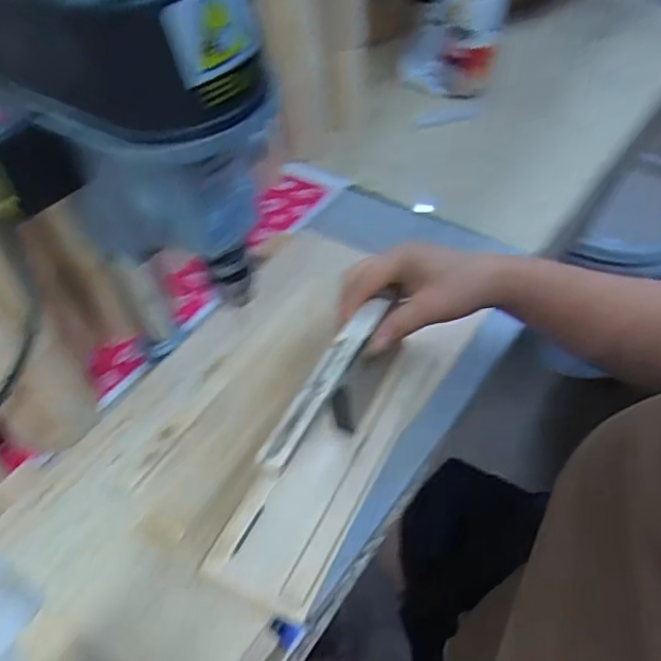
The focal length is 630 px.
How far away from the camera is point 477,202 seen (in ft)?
2.651

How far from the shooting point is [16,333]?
1.424 feet

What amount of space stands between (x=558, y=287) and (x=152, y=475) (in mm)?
321

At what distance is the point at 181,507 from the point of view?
0.443 m

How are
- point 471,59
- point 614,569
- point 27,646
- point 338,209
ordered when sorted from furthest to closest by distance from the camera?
1. point 471,59
2. point 338,209
3. point 27,646
4. point 614,569

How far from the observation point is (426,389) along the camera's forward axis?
499 mm

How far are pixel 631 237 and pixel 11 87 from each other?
3.352 feet

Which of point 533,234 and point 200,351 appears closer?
point 200,351

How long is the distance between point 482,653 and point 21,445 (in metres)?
0.380

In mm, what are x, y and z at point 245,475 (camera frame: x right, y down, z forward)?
(-63, 106, 463)

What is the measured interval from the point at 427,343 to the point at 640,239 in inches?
29.35

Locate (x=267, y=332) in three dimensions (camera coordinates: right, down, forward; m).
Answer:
(-0.054, 0.001, 0.543)

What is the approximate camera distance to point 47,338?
474 millimetres

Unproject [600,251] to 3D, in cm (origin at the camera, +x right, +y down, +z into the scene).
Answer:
(45.8, -13.4, 107.1)

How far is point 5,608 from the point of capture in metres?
0.420

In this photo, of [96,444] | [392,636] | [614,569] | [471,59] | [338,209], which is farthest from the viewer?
[392,636]

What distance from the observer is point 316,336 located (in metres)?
0.528

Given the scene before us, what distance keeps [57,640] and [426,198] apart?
1.991ft

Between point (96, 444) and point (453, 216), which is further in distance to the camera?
point (453, 216)

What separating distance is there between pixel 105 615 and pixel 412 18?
0.826 m

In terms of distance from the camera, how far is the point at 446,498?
0.619 metres

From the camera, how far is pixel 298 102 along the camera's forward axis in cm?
89.5

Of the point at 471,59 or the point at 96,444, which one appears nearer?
the point at 96,444
